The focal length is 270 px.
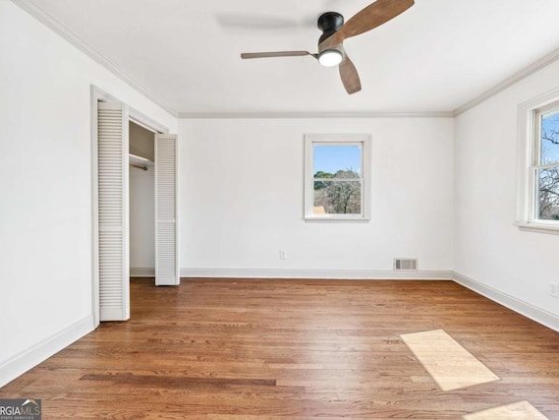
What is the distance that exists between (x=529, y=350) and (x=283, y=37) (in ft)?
10.5

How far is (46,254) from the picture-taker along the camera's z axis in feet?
6.75

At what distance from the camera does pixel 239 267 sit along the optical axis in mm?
4179

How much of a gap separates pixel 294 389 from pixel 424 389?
2.68 ft

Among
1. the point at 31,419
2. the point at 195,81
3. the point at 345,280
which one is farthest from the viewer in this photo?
the point at 345,280

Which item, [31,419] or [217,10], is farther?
[217,10]

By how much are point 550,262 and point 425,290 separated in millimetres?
1385

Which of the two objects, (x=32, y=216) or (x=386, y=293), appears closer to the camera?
(x=32, y=216)

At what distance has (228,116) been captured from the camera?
412 cm

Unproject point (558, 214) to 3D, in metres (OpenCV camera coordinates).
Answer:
(2.65, 0.05, 2.40)

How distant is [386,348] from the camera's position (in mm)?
2095

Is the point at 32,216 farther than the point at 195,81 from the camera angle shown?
No

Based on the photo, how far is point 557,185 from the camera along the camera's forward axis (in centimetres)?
242

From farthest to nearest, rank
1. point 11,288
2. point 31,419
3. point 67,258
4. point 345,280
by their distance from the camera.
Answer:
point 345,280 → point 67,258 → point 11,288 → point 31,419

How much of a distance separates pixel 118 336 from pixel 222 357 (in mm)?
1022

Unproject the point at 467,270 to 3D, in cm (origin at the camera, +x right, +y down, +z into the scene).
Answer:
(263, 85, 360)

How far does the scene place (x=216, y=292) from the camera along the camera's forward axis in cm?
352

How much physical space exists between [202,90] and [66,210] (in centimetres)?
199

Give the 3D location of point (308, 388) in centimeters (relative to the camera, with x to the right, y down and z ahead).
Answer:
(19, 111, 167)

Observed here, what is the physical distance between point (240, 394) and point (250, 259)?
258 cm

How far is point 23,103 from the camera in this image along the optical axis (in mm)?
1880

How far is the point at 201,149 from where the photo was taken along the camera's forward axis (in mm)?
4205

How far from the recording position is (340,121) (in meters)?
4.02
